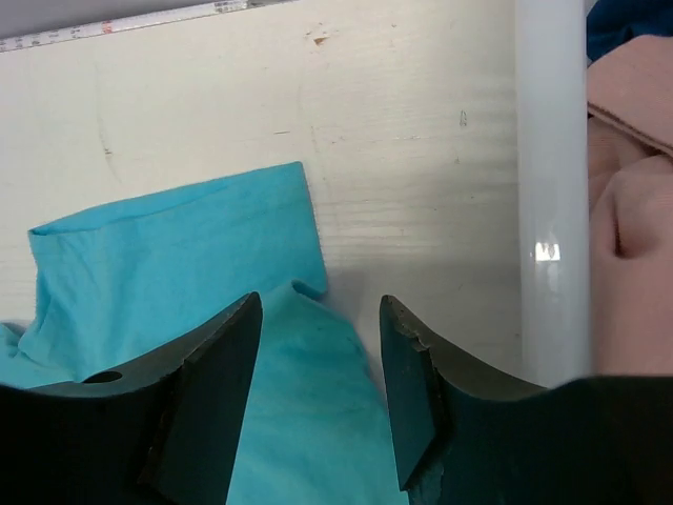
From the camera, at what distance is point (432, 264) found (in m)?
0.195

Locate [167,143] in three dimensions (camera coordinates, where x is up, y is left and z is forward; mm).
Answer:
(62, 92, 222)

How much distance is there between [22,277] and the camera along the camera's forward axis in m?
0.248

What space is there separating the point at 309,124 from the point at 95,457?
0.178m

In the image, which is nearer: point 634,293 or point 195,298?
point 634,293

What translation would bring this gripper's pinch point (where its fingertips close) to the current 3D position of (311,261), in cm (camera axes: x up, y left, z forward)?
(1.5, 0.6, 5.7)

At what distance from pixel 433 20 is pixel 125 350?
0.773ft

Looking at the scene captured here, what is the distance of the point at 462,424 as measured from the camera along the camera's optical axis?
60 millimetres

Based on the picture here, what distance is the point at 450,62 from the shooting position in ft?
0.617

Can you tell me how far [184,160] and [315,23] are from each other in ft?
0.319

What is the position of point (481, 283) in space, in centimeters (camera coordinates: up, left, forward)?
(-1.1, -6.7, 19.1)

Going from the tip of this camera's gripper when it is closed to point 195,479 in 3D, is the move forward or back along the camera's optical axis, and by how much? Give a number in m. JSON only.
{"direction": "back", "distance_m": 0.066}

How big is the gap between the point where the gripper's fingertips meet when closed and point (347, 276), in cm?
5.7

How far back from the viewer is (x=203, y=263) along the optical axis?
0.718ft

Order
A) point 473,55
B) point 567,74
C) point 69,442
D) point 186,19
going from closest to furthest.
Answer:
point 69,442 < point 567,74 < point 473,55 < point 186,19

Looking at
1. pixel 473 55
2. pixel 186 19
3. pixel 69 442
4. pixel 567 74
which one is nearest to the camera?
pixel 69 442

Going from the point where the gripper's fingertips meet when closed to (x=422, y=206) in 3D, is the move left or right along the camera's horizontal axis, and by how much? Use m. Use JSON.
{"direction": "right", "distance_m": 0.047}

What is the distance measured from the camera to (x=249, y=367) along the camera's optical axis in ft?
0.449

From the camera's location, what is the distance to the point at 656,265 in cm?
8.6

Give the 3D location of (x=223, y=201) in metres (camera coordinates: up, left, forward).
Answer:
(0.030, 0.059, 0.214)

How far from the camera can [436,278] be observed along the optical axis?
19.5cm

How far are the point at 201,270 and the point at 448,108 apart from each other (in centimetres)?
14.8

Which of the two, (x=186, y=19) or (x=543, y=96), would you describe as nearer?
(x=543, y=96)

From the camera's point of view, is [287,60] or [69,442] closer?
[69,442]

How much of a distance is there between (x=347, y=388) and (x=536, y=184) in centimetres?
14.5

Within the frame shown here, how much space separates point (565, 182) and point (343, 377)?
146 mm

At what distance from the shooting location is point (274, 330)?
0.683 ft
